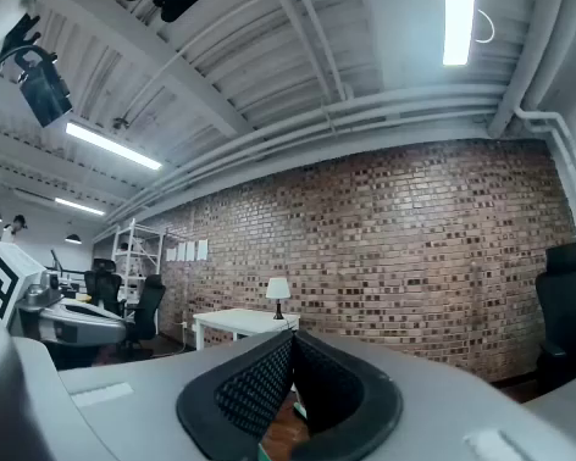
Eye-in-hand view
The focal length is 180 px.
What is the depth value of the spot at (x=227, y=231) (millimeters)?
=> 2334 millimeters
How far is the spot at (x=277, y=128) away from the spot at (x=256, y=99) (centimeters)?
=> 53.4 centimeters
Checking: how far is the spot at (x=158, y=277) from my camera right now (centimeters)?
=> 209.4 centimeters
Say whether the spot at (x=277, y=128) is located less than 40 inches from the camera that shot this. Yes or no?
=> no
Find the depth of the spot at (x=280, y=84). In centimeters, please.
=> 162.7 centimeters
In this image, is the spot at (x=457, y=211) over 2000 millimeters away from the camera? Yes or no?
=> no
